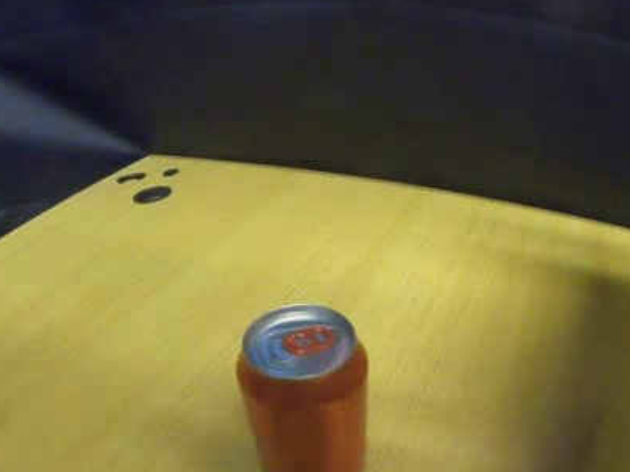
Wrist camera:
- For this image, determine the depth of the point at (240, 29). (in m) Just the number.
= 0.528
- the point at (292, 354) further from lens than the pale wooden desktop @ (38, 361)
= no
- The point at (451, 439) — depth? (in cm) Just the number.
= 27.9
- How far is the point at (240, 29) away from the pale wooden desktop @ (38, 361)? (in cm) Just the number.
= 44.0
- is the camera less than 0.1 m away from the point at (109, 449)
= no
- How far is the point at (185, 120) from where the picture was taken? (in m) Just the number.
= 0.677
